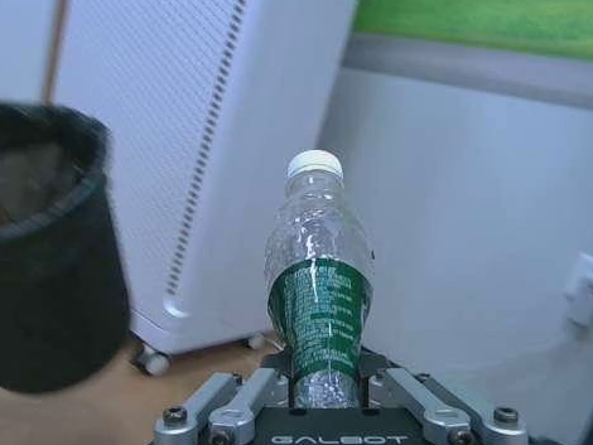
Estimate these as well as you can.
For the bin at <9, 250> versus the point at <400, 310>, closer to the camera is the bin at <9, 250>.
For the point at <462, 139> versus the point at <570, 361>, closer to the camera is the point at <570, 361>.
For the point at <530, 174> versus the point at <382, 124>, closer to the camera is the point at <530, 174>.
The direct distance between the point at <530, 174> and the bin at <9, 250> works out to 0.920 metres.
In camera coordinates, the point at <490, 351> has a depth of 1.008 metres.
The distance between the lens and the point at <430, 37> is 1.115 metres.
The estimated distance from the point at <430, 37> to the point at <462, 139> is 0.245 metres.
